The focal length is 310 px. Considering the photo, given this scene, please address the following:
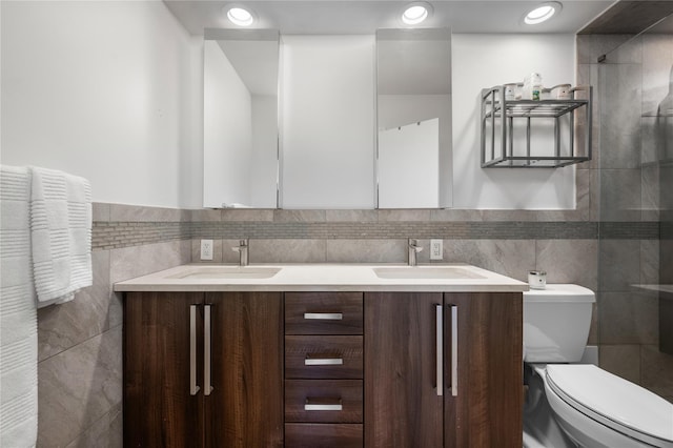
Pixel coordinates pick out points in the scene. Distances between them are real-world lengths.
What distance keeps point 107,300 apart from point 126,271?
0.14 m

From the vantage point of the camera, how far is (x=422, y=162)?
1.72m

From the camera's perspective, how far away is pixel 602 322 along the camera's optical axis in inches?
68.9

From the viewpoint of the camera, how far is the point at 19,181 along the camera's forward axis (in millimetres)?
734

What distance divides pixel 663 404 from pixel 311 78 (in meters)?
2.11

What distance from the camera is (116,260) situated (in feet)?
3.95

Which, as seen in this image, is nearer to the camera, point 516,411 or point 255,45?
point 516,411

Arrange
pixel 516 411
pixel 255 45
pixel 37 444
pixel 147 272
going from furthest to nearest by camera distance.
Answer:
1. pixel 255 45
2. pixel 147 272
3. pixel 516 411
4. pixel 37 444

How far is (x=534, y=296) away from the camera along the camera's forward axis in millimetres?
1509

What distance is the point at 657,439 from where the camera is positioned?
1.01 m

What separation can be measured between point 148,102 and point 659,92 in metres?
2.36

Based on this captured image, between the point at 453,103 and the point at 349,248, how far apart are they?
1026 millimetres

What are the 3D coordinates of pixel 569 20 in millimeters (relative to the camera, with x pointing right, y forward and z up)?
(1240, 1674, 1083)

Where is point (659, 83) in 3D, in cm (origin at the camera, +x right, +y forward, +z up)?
(150, 146, 65)

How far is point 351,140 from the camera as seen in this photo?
70.2 inches

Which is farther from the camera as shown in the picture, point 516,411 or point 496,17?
point 496,17

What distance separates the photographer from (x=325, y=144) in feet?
5.86

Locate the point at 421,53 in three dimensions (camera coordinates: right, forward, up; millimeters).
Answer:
(462, 1717, 933)

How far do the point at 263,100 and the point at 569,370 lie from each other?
1.97 metres

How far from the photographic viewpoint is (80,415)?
1024mm

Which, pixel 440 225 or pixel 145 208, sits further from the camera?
pixel 440 225

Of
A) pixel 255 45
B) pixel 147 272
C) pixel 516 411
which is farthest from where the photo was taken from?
pixel 255 45

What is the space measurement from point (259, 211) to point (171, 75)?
0.82 m
